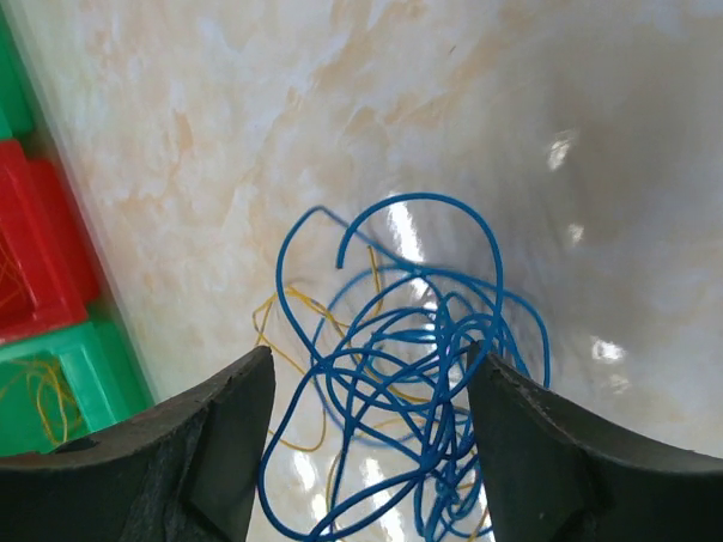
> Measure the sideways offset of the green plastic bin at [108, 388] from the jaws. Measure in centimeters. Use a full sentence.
The arm's lateral step to align the jaws with the green plastic bin at [108, 388] is 18.7 centimeters left.
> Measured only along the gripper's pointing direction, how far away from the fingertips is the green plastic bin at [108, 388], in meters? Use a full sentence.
The remaining forward travel before the fingers are even with the green plastic bin at [108, 388] is 0.076 meters.
